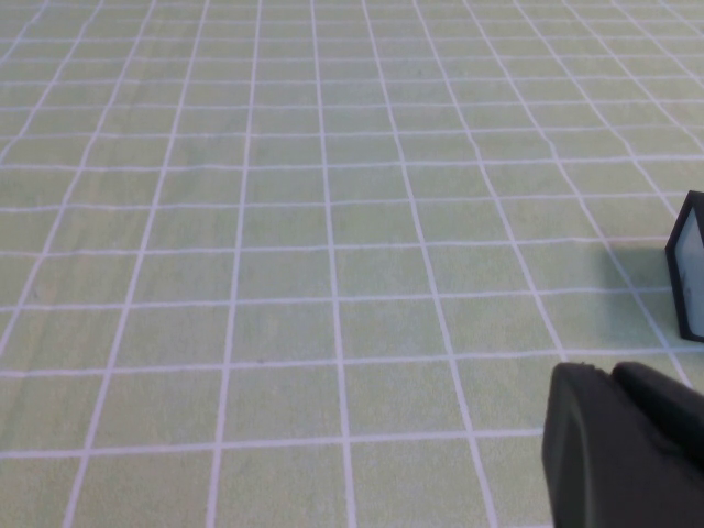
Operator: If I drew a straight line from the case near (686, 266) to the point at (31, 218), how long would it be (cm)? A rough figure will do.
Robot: 34 centimeters
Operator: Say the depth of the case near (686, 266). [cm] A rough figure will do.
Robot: 32 centimeters
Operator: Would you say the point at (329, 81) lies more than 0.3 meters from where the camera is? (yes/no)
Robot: Yes
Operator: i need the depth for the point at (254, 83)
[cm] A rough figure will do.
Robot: 50 centimeters
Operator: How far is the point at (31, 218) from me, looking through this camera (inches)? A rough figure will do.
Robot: 14 inches
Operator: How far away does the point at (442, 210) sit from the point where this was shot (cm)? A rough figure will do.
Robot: 38 centimeters
